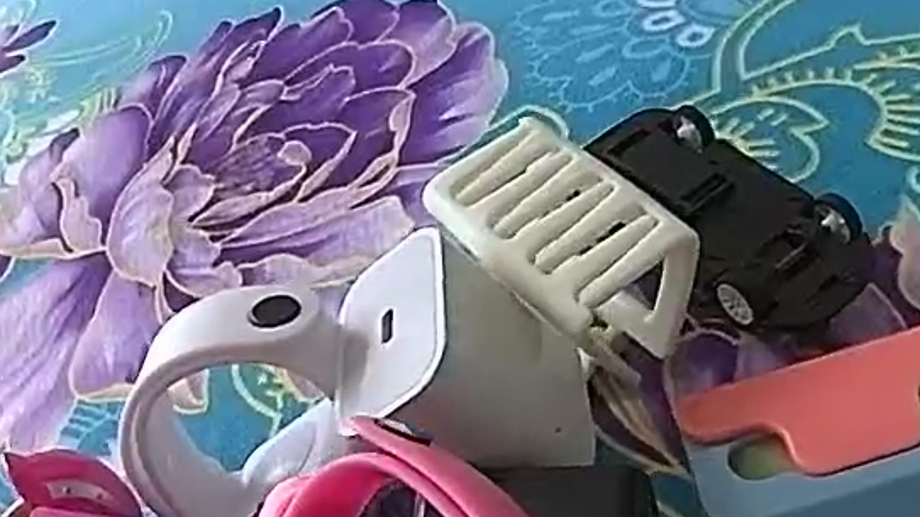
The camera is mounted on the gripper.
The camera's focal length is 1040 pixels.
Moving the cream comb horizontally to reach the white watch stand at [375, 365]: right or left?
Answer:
left
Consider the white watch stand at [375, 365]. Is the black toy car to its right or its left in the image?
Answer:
right
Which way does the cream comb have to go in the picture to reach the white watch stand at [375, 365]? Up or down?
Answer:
down
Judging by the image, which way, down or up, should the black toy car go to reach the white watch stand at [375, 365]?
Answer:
down
